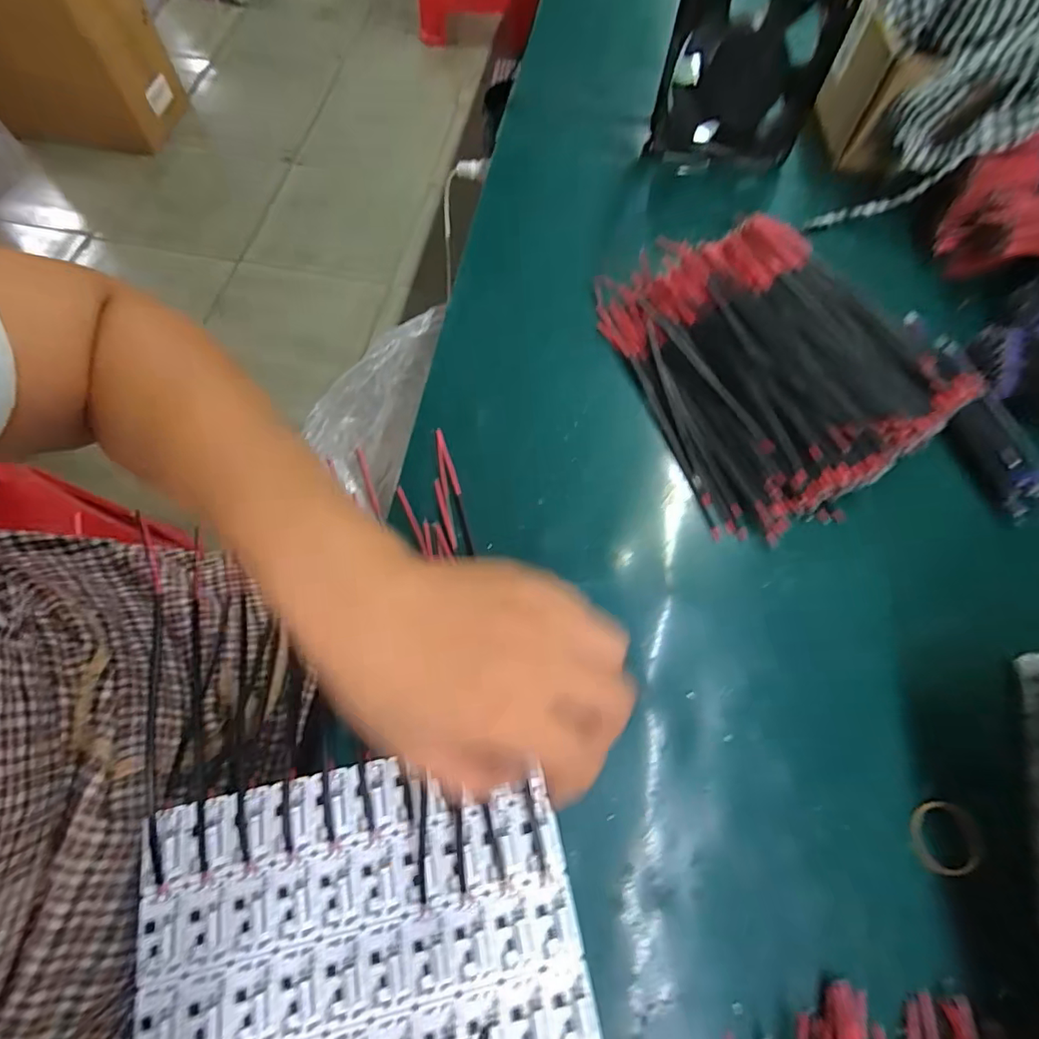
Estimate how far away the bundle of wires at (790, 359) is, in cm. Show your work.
Edges: (665, 243), (835, 518)
Real span ≈ 22.6 cm
Apparent span = √((835 - 665)² + (518 - 243)²) = 323 px
Focal length ≈ 520 px
Distance from the camera = focal length · real span / apparent span = 520 · 22.6 / 323 = 36.4 cm
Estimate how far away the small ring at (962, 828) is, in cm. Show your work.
Edges: (947, 801), (947, 878)
Real span ≈ 4.0 cm
Apparent span = 878 - 801 = 77 px
Distance from the camera = focal length · real span / apparent span = 520 · 4.0 / 77 = 27.0 cm
